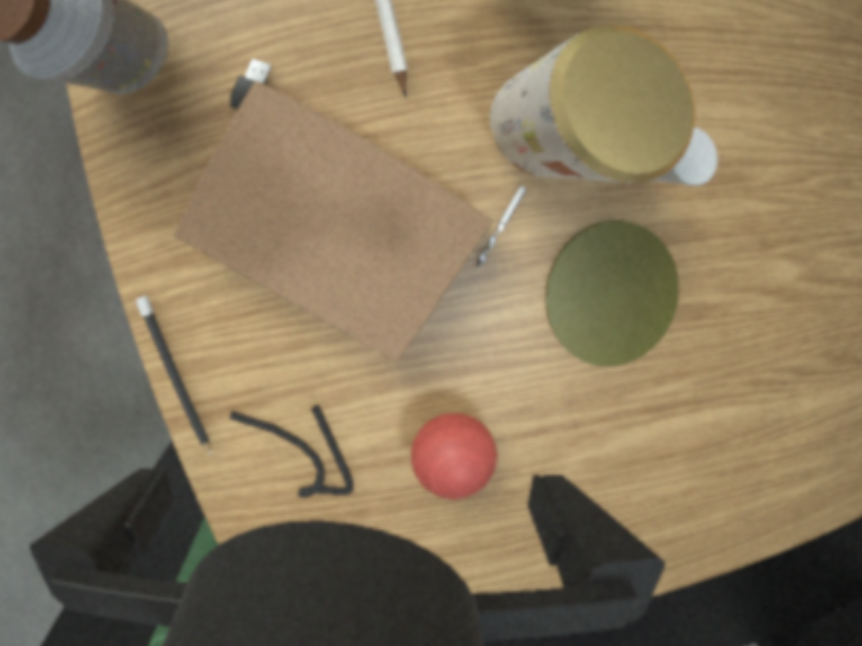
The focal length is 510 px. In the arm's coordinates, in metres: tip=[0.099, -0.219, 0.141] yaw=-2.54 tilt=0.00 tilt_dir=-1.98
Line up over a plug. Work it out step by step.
Plug: at (244, 81)
Spot straight below the gripper: (364, 325)
Error right in the image ~ -0.070 m
Error up in the image ~ 0.140 m
Image right, in the arm's axes = (cos(yaw), sin(yaw)) = (cos(-2.54), sin(-2.54)) = (-0.824, -0.566)
Image up, in the arm's axes = (-sin(yaw), cos(yaw)) = (0.566, -0.824)
Move = error right * image right + error up * image up = -0.070 * (-0.824, -0.566) + 0.140 * (0.566, -0.824) = (0.137, -0.076) m
New position = tip + move = (0.099, -0.219) + (0.137, -0.076) = (0.236, -0.295) m
Distance to move = sqrt(0.137**2 + (-0.076)**2) = 0.157 m
Lined up to begin with (within 0.02 m)? 0.157 >= 0.02, so no
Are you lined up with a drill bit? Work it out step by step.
Drill bit: at (503, 223)
Spot straight below the gripper: (364, 325)
Error right in the image ~ 0.082 m
Error up in the image ~ 0.054 m
Image right, in the arm's axes = (cos(yaw), sin(yaw)) = (cos(-2.54), sin(-2.54)) = (-0.824, -0.566)
Image up, in the arm's axes = (-sin(yaw), cos(yaw)) = (0.566, -0.824)
Move = error right * image right + error up * image up = 0.082 * (-0.824, -0.566) + 0.054 * (0.566, -0.824) = (-0.037, -0.091) m
New position = tip + move = (0.099, -0.219) + (-0.037, -0.091) = (0.062, -0.310) m
Distance to move = sqrt((-0.037)**2 + (-0.091)**2) = 0.098 m
Lined up (within 0.02 m)? 0.098 >= 0.02, so no
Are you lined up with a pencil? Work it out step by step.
Pencil: at (172, 371)
Spot straight below the gripper: (364, 325)
Error right in the image ~ -0.132 m
Error up in the image ~ -0.042 m
Image right, in the arm's axes = (cos(yaw), sin(yaw)) = (cos(-2.54), sin(-2.54)) = (-0.824, -0.566)
Image up, in the arm's axes = (-sin(yaw), cos(yaw)) = (0.566, -0.824)
Move = error right * image right + error up * image up = -0.132 * (-0.824, -0.566) + (-0.042) * (0.566, -0.824) = (0.085, 0.109) m
New position = tip + move = (0.099, -0.219) + (0.085, 0.109) = (0.184, -0.110) m
Distance to move = sqrt(0.085**2 + 0.109**2) = 0.138 m
Lined up (within 0.02 m)? 0.138 >= 0.02, so no
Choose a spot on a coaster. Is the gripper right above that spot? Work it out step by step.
Coaster: at (611, 293)
Spot straight below the gripper: (364, 325)
Error right in the image ~ 0.160 m
Error up in the image ~ 0.014 m
Image right, in the arm's axes = (cos(yaw), sin(yaw)) = (cos(-2.54), sin(-2.54)) = (-0.824, -0.566)
Image up, in the arm's axes = (-sin(yaw), cos(yaw)) = (0.566, -0.824)
Move = error right * image right + error up * image up = 0.160 * (-0.824, -0.566) + 0.014 * (0.566, -0.824) = (-0.124, -0.102) m
New position = tip + move = (0.099, -0.219) + (-0.124, -0.102) = (-0.025, -0.321) m
Distance to move = sqrt((-0.124)**2 + (-0.102)**2) = 0.161 m
Lined up (within 0.02 m)? 0.161 >= 0.02, so no
